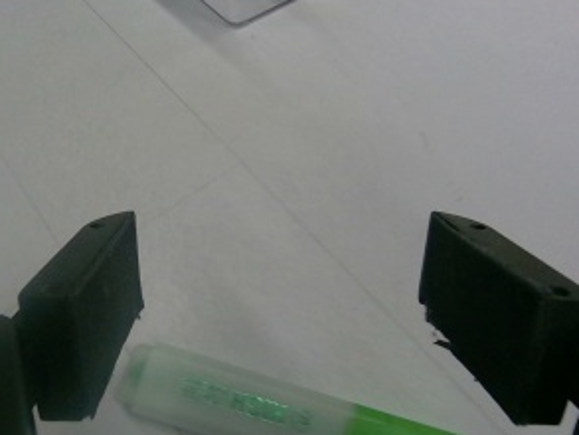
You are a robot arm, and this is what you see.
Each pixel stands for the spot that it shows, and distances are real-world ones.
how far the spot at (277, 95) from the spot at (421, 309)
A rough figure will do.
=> 133 mm
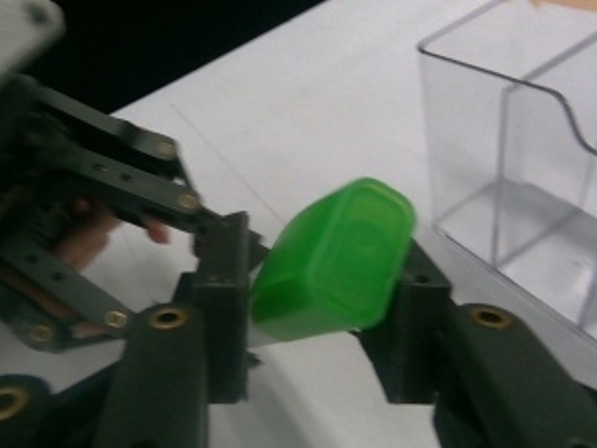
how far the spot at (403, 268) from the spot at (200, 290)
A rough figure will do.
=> 38 mm
